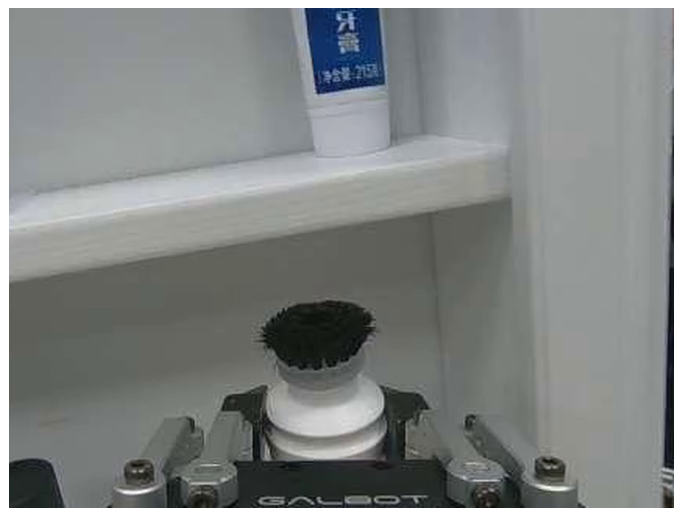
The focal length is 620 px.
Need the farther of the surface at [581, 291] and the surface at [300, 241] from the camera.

The surface at [300, 241]

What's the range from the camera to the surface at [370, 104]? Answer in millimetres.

237 mm

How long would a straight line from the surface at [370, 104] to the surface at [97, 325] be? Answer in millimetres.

154 mm

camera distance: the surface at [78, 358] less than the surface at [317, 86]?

Nope

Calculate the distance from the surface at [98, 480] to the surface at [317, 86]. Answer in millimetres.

211 mm

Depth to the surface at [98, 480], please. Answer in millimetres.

287 mm

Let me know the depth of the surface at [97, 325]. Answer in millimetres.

270 mm

